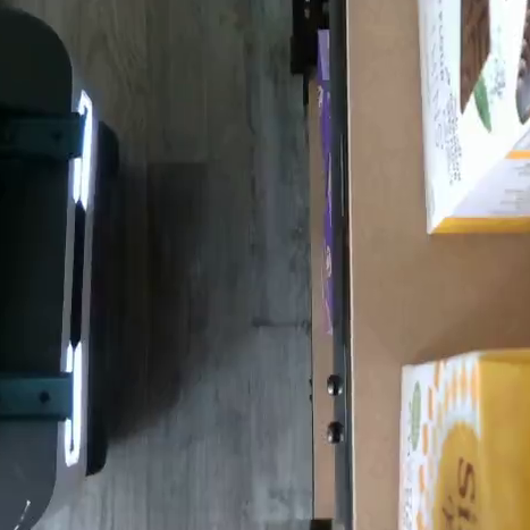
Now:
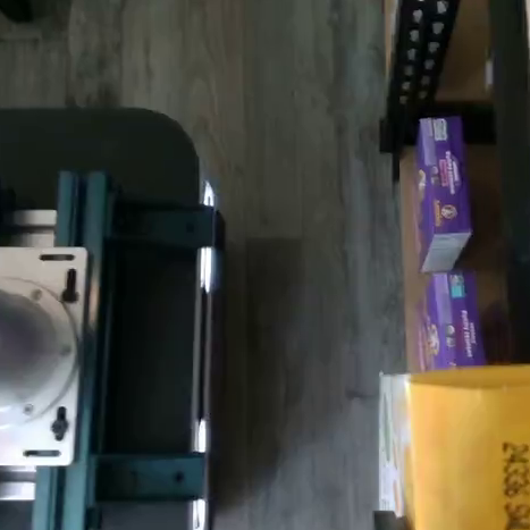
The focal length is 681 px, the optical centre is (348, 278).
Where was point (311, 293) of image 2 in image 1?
[217, 219]
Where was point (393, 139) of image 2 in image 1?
[300, 57]
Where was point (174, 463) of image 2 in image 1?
[38, 383]
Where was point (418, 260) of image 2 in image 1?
[323, 183]
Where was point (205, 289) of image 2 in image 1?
[81, 204]
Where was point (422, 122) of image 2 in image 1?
[320, 33]
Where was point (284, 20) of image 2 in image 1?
out of view
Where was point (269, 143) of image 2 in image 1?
[173, 60]
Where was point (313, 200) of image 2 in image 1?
[220, 122]
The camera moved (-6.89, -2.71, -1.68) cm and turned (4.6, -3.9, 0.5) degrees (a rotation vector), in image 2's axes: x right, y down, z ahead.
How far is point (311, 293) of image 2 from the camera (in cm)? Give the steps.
Same point in image 1: (217, 219)
Lens distortion: small
With the camera's turn undone = (217, 219) rotated by (-4.6, 3.9, -0.5) degrees = (265, 275)
Parallax in x = 265 − 311 = -46 px
Pixels from centre = 265 − 348 = -83 px
Depth = (focal length × move right − pixels from centre × move ahead) / parallax = (681 × (-6.89) − (-83) × (-1.68)) / (-46) = (-4692.09 − 139.44) / (-46) = -4831.53 / (-46) = 105.0 cm
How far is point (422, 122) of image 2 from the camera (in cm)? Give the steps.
Same point in image 1: (320, 33)
Lens distortion: small
With the camera's turn undone = (320, 33) rotated by (-4.6, 3.9, -0.5) degrees = (365, 93)
Parallax in x = 365 − 422 = -57 px
Pixels from centre = 365 − 348 = 17 px
Depth = (focal length × move right − pixels from centre × move ahead) / parallax = (681 × (-6.89) − 17 × (-1.68)) / (-57) = (-4692.09 − (-28.56)) / (-57) = -4663.53 / (-57) = 81.8 cm
